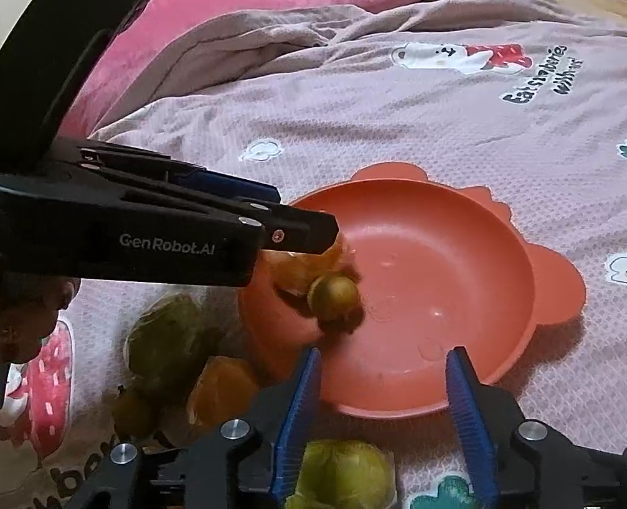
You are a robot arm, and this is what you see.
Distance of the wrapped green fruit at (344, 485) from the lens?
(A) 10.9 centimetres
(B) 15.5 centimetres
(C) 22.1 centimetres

A

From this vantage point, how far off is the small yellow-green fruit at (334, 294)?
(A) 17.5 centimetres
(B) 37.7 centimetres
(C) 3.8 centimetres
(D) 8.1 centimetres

A

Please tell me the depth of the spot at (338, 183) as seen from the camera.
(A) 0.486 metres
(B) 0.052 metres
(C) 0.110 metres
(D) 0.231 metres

D

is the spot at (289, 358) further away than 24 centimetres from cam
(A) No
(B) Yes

A

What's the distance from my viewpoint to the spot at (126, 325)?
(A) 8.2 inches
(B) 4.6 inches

A

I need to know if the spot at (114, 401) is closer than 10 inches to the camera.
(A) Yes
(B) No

A

